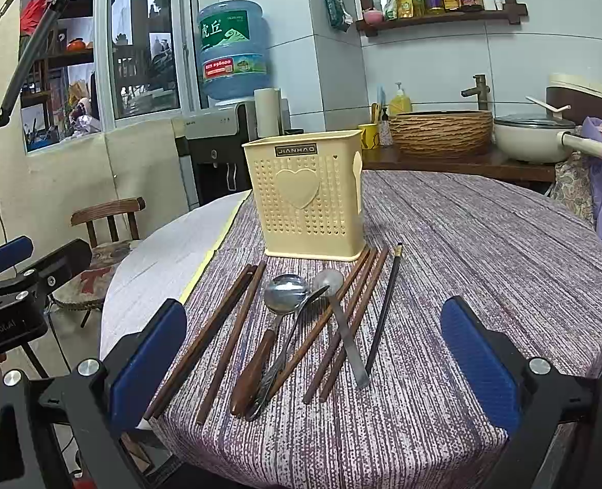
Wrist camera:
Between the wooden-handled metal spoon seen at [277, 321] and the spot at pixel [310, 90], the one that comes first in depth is the wooden-handled metal spoon seen at [277, 321].
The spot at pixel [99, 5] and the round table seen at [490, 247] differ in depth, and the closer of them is the round table seen at [490, 247].
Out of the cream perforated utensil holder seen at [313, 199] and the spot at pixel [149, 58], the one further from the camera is the spot at pixel [149, 58].
